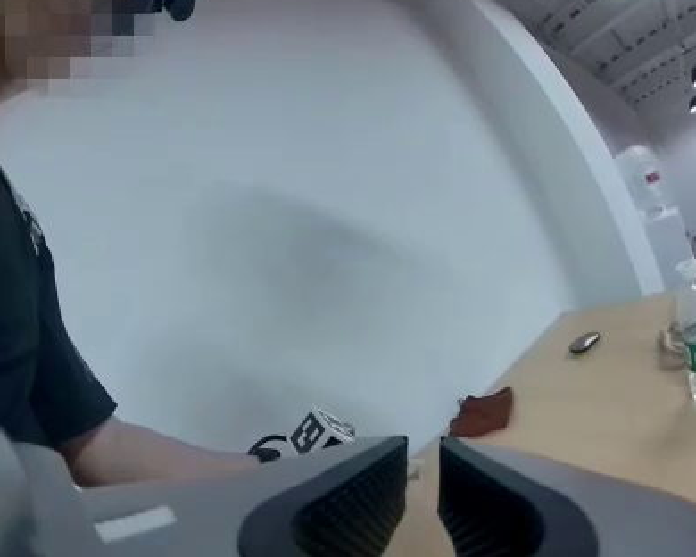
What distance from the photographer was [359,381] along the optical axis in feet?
1.97

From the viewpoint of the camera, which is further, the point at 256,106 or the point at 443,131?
the point at 443,131

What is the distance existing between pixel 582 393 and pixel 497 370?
314mm

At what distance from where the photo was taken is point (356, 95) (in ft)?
2.75

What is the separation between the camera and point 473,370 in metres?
0.67

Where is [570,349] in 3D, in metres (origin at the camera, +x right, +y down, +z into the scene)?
(0.584, 0.183, 0.540)

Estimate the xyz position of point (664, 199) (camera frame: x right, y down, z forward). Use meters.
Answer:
(1.849, -0.580, 0.900)

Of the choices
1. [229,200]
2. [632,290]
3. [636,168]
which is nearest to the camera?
[229,200]

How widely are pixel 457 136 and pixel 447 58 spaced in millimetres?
568

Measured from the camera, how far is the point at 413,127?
34.13 inches

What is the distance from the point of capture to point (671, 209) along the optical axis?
2.795ft

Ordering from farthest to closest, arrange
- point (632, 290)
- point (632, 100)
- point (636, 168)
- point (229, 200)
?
point (632, 100), point (636, 168), point (632, 290), point (229, 200)

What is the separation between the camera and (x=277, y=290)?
0.62m

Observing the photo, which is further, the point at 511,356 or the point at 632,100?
the point at 632,100

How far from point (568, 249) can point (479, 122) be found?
0.70m

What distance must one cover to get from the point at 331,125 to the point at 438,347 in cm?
70.9

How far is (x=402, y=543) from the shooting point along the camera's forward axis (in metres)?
0.32

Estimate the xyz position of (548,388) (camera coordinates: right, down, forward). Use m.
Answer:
(0.459, 0.257, 0.478)

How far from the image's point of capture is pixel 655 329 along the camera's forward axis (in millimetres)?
364

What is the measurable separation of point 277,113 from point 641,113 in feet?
20.52

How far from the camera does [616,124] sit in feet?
6.76

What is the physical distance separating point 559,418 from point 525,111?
1.25 meters

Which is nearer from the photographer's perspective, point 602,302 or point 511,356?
point 511,356
